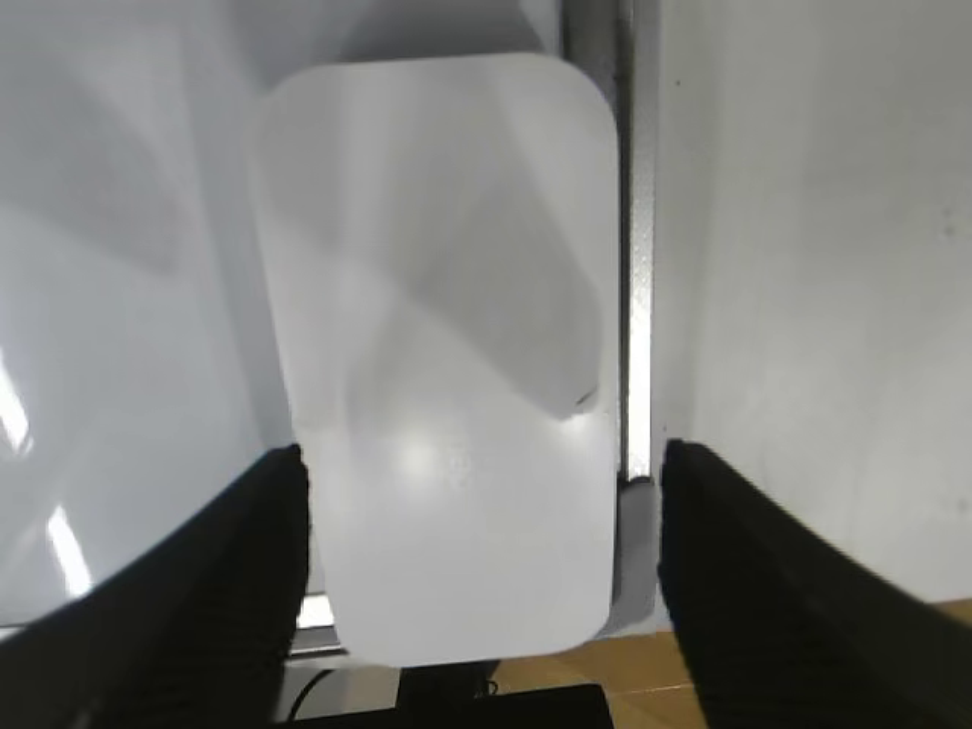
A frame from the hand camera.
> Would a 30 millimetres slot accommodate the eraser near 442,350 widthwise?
No
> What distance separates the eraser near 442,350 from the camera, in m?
0.135 metres from the camera.
